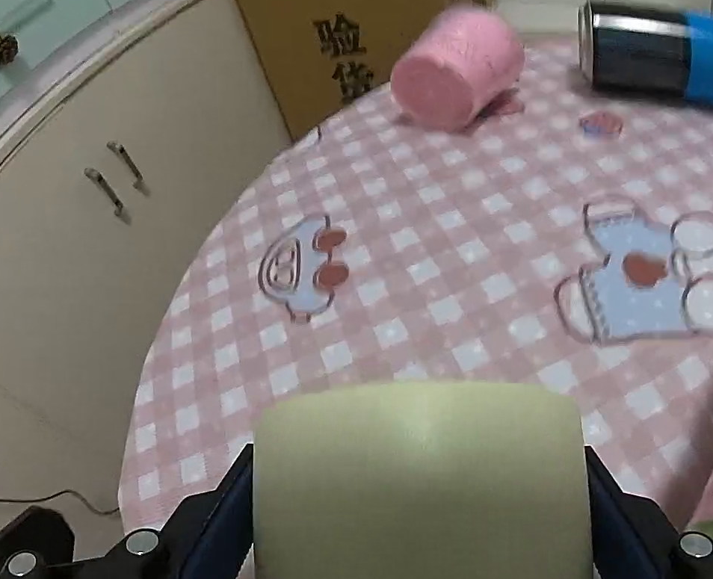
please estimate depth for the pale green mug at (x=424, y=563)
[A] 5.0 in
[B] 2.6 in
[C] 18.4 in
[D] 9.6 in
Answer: B
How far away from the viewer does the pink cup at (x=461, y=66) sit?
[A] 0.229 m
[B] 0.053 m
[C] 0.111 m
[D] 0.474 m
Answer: A
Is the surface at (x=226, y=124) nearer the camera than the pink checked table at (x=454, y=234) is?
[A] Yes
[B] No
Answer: B
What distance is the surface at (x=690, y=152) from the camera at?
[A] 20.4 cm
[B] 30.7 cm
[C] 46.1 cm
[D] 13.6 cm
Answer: A
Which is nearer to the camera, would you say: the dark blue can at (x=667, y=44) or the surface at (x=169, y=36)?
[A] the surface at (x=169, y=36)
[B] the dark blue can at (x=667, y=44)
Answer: B
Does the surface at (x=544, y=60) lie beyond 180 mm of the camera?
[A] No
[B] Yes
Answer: B
